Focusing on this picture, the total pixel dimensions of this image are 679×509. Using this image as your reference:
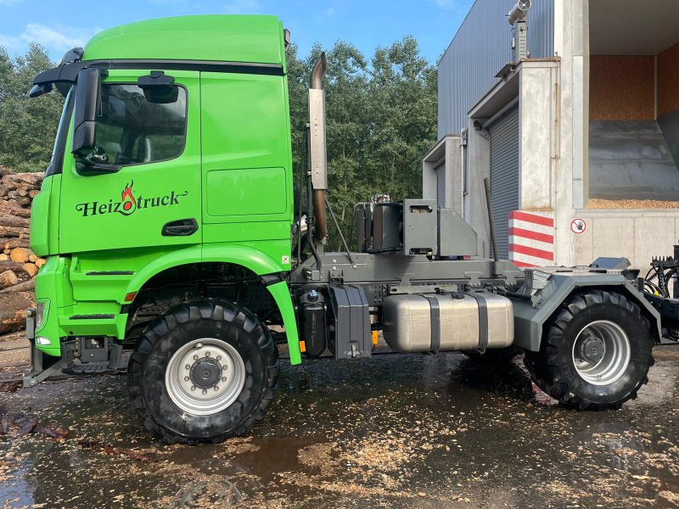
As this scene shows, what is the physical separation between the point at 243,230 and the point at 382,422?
2088mm

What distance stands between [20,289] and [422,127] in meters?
28.0

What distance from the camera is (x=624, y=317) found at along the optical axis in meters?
4.98

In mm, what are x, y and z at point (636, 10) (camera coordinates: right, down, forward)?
(8027, -6584, 13930)

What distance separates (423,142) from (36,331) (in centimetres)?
3077

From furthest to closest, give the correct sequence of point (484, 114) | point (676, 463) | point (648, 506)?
point (484, 114) → point (676, 463) → point (648, 506)

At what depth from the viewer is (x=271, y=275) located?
435 cm

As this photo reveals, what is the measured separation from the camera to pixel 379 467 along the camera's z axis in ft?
12.1

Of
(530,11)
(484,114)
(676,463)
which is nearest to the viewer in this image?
(676,463)

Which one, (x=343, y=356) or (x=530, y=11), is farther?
(x=530, y=11)

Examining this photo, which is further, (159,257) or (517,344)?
(517,344)

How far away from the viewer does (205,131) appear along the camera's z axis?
4.22 meters

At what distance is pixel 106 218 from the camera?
4.11 meters

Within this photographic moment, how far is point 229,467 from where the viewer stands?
3.73m

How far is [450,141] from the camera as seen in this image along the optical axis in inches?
698

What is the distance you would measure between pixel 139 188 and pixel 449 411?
134 inches

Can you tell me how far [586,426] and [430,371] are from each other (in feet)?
7.04

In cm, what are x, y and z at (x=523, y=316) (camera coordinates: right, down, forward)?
(179, 60, 503)

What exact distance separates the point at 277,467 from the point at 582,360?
3196 millimetres

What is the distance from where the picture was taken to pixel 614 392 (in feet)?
16.1

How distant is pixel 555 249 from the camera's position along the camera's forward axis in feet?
33.0

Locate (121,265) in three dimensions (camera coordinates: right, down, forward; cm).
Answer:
(-178, 9, 422)

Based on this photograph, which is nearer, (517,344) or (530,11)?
(517,344)
